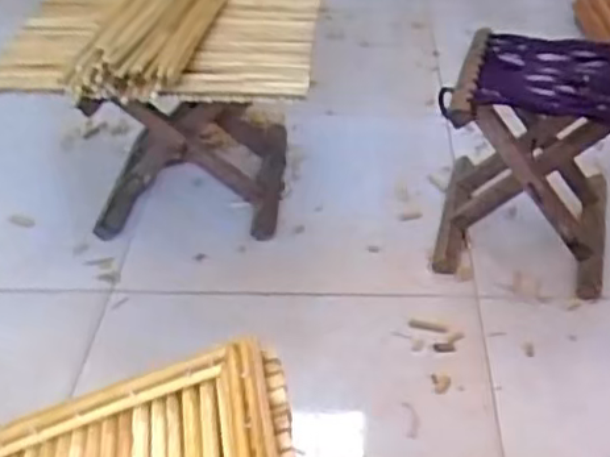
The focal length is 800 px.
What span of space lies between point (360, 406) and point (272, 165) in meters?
0.446

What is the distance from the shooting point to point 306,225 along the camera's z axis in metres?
1.133

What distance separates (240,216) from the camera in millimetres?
1134

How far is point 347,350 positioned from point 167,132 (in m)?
0.376

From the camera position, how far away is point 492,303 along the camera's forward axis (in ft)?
3.274

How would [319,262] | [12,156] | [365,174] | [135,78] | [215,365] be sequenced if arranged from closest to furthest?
[215,365], [135,78], [319,262], [365,174], [12,156]

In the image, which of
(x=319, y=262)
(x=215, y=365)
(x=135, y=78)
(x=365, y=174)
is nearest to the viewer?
(x=215, y=365)

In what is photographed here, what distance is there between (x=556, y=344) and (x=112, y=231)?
2.033ft

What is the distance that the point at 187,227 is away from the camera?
1.140 meters

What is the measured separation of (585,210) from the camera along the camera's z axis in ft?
3.615

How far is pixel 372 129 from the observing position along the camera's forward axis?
1312mm

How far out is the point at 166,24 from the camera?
3.669 ft

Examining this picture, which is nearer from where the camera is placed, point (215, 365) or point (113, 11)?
point (215, 365)

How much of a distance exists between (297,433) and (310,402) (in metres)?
0.045

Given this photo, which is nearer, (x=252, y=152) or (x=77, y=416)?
(x=77, y=416)

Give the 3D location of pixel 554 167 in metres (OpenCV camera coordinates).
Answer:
(0.316, -0.077, 1.000)

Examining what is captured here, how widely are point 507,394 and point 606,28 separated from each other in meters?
0.835

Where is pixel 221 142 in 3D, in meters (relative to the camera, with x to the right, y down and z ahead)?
(-0.133, -0.137, 1.281)

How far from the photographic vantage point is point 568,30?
1657mm

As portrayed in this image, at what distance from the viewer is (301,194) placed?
1176 millimetres

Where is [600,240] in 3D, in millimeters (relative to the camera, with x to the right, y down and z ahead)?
(391, 16, 1045)

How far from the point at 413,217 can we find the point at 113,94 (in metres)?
0.446
